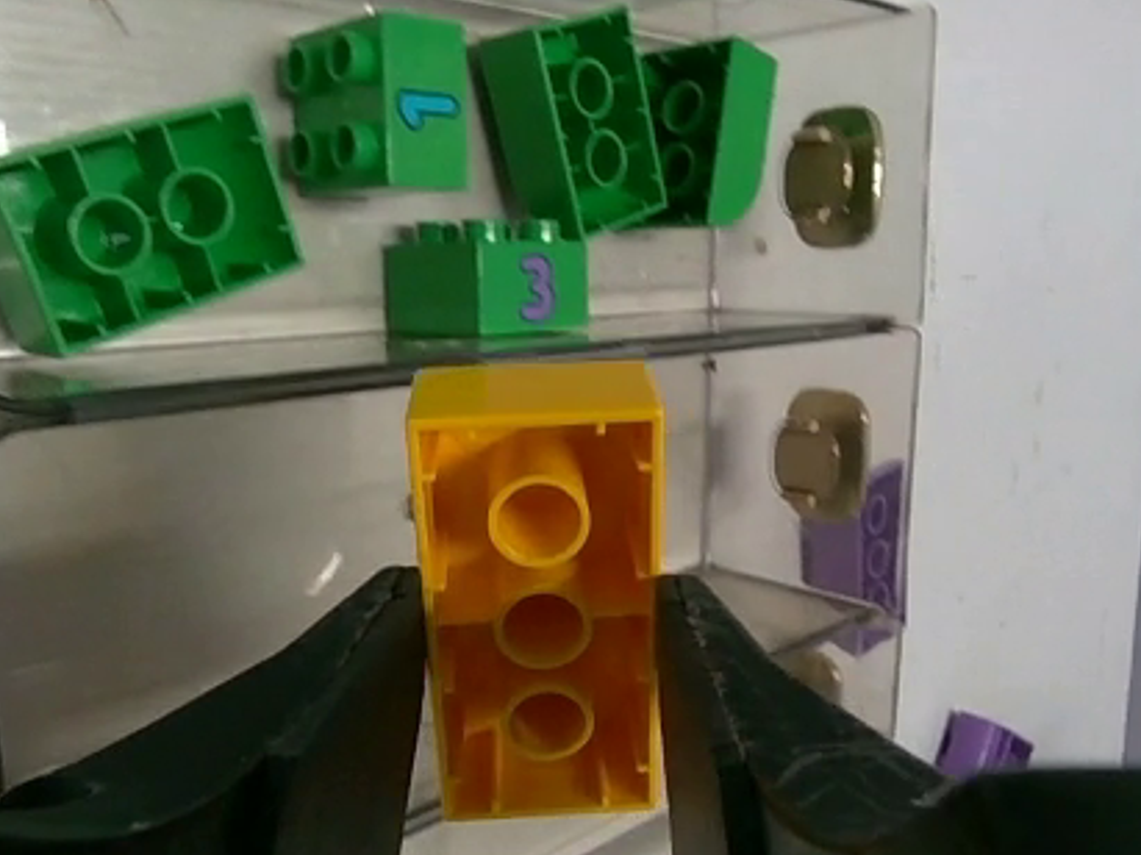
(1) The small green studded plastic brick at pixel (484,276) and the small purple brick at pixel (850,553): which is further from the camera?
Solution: I'd go with the small purple brick.
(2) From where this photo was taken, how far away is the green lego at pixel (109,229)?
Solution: 0.181m from the camera.
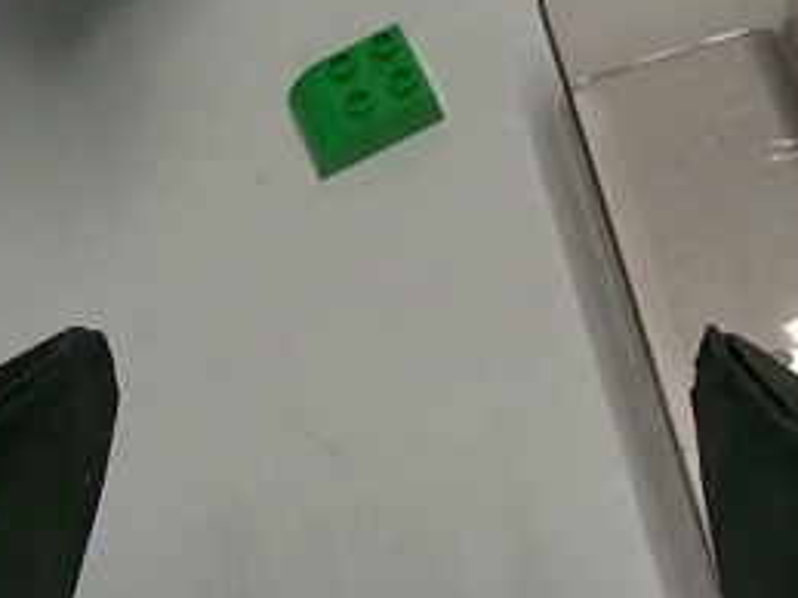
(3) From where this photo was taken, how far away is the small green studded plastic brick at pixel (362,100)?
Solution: 0.402m from the camera.
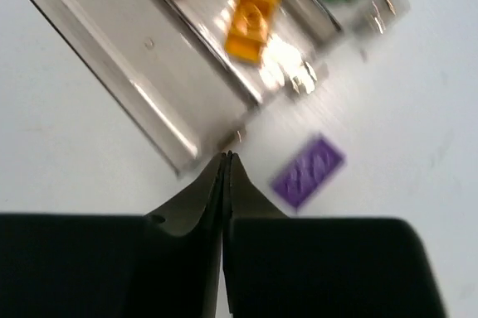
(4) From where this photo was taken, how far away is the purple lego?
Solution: 0.275m from the camera.
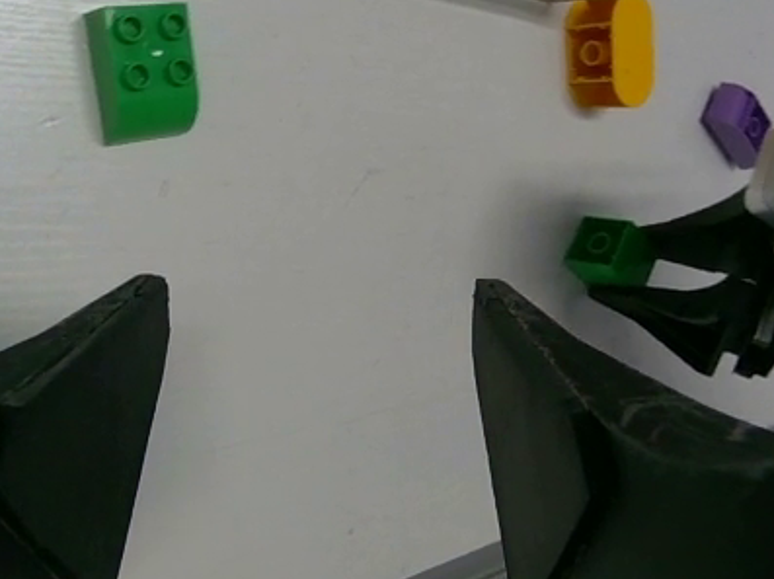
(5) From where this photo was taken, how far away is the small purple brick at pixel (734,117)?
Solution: 0.512m from the camera.
